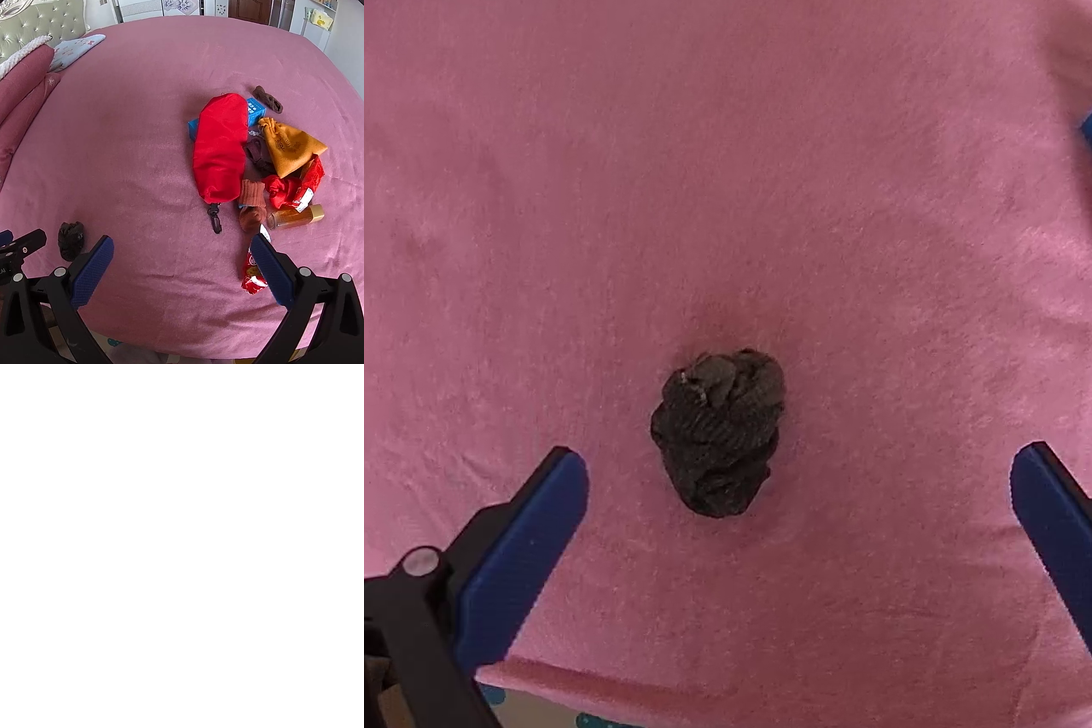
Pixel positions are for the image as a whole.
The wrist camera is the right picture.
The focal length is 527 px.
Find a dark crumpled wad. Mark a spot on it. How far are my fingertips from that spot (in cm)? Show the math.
Where the fingertips would meet: at (799, 443), depth ≈ 13.1 cm
Dark crumpled wad: at (720, 438), depth ≈ 21.5 cm
Ahead = object depth − fingertip depth = 21.5 − 13.1 = 8.4 cm
Right of the fingertips ≈ -3.4 cm
Down from the fingertips ≈ 2.1 cm
Total distance = √(ahead² + right² + down²) = √(8.4² + (-3.4)² + 2.1²) = 9.3 cm
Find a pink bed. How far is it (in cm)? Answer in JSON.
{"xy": [711, 75], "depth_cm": 30.0}
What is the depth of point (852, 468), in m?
0.248
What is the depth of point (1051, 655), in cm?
22.5
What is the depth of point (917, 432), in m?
0.257
